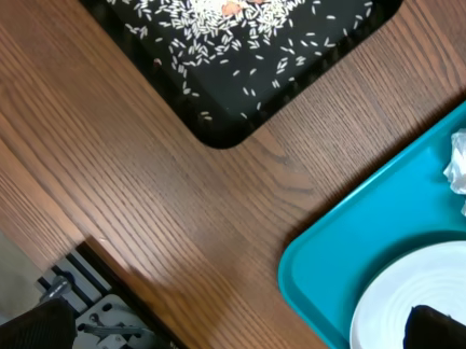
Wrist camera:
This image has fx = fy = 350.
Prompt: hey, is the black tray seen at (204, 95) to the right of the gripper right now? Return JSON.
Response: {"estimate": false}

Prompt: In the camera frame, which vertical direction should the end effector take to reach the black tray seen at (204, 95): down or up? Return JSON.
Response: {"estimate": "up"}

